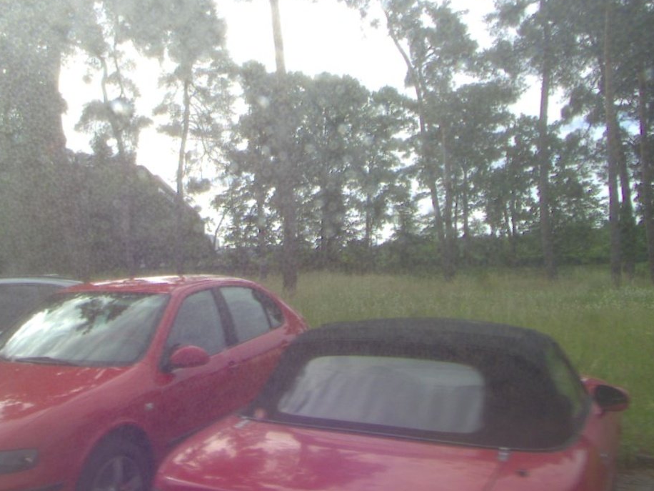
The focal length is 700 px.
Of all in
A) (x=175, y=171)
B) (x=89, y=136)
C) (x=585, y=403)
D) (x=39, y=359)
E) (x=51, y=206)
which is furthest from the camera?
(x=175, y=171)

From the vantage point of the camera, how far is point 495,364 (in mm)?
2972

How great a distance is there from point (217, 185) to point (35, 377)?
177 ft

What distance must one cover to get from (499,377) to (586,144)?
170 feet

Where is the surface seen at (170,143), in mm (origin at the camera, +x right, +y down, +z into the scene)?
(-13343, -8417, 58771)

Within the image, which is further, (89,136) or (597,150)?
(597,150)

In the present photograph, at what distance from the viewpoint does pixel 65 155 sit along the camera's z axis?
47.9 ft

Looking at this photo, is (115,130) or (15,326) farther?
(115,130)

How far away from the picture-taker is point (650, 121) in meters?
45.9

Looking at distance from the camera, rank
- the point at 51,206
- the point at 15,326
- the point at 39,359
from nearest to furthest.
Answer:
the point at 39,359
the point at 15,326
the point at 51,206

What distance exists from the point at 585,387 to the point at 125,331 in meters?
3.39

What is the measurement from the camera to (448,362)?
9.86 ft

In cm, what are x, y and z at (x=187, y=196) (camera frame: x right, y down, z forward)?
(-1079, -370, 5325)

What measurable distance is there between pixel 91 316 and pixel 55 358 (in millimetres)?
1198

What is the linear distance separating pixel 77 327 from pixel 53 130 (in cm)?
859

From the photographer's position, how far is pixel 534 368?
9.85 feet

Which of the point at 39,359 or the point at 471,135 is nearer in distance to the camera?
the point at 39,359

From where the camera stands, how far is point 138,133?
14142mm

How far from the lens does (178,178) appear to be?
53.1m

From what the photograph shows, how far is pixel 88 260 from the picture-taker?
16.1 m

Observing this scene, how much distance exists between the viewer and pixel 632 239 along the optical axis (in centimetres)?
4666

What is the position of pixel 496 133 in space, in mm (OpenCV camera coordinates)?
(11993, -7806, 54838)

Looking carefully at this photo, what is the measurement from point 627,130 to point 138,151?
42912 millimetres
